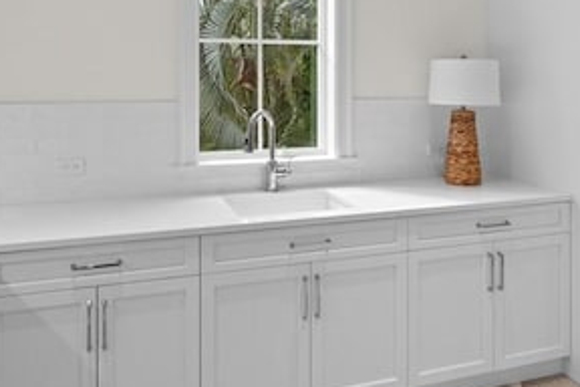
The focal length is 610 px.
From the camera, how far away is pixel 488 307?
2.87 meters

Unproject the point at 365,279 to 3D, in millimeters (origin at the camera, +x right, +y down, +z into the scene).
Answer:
(311, 339, 2605)

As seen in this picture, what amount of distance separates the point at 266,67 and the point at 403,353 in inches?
62.8

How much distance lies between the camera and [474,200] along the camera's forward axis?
277cm

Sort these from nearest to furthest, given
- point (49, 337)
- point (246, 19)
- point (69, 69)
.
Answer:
point (49, 337), point (69, 69), point (246, 19)

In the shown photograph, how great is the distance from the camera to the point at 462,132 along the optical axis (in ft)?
10.5

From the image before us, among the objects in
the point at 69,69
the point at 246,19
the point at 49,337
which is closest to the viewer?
the point at 49,337

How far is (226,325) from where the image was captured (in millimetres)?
2402

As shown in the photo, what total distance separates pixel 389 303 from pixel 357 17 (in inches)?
58.1

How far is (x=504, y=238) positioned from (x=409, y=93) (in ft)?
3.09

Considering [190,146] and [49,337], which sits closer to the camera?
[49,337]

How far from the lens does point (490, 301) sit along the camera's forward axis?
287 centimetres

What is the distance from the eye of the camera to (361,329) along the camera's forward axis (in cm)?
264

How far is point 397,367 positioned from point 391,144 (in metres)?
1.17

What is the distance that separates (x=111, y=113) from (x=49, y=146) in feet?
1.00

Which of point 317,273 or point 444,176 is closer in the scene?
point 317,273

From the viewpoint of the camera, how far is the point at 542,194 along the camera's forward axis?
115 inches

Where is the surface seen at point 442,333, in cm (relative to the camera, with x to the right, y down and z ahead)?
(66, 59, 280)

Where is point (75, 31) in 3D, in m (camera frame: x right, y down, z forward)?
(-0.97, -0.74, 2.64)

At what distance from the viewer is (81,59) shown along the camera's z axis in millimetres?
2668

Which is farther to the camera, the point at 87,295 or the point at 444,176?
the point at 444,176

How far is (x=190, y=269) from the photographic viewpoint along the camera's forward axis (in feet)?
7.55

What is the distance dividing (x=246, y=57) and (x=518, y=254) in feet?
5.49
